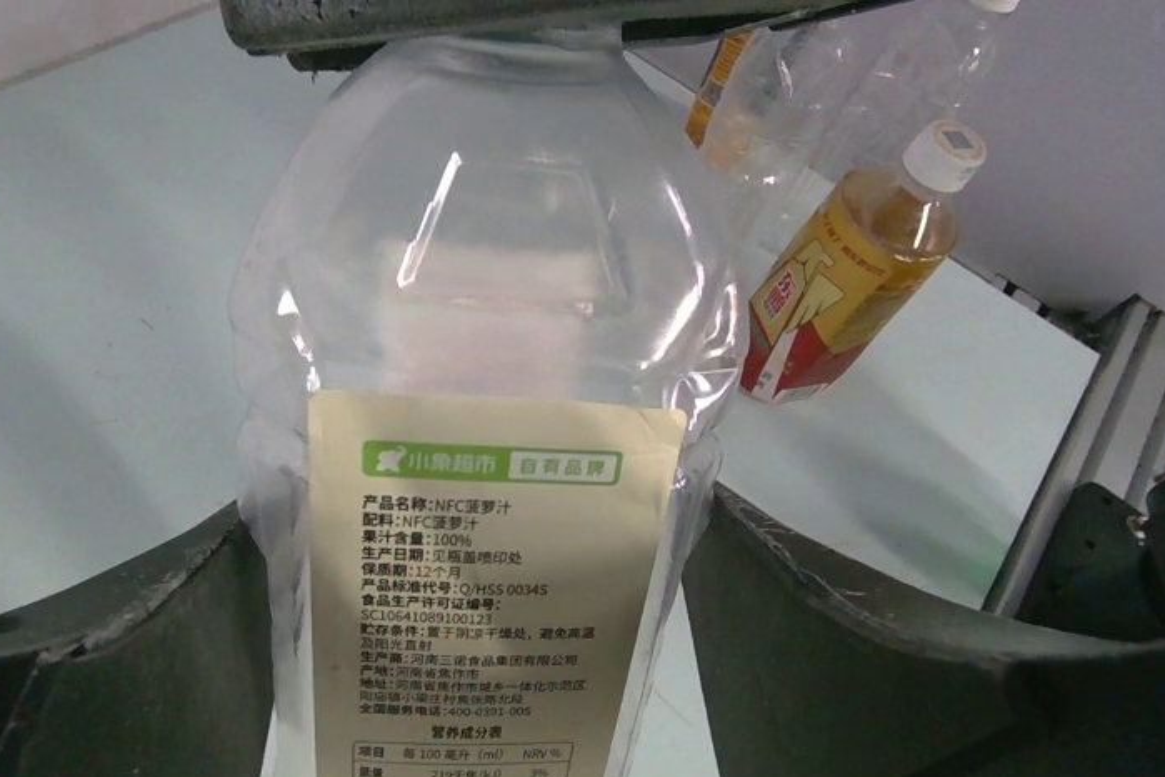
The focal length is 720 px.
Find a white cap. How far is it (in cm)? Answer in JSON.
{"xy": [945, 154], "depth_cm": 31.6}
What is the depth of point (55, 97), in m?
0.506
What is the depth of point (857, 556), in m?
0.410
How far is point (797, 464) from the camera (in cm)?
43.8
